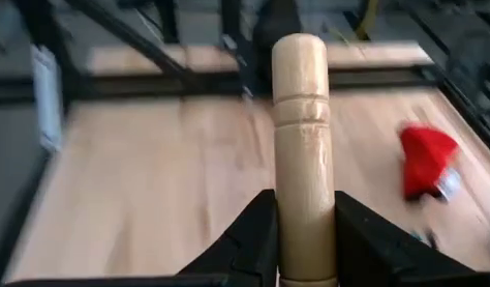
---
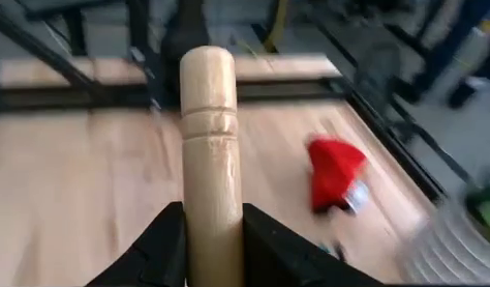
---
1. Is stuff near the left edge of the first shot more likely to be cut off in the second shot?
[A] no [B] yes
B
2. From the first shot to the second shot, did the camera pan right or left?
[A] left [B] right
B
